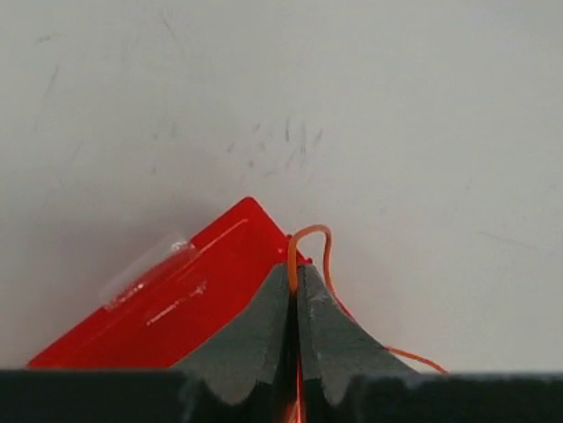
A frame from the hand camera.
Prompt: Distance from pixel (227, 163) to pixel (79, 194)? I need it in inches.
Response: 3.5

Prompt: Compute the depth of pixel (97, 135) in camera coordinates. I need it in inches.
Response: 12.8

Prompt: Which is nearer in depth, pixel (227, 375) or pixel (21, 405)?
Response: pixel (21, 405)

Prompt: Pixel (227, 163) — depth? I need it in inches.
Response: 13.1

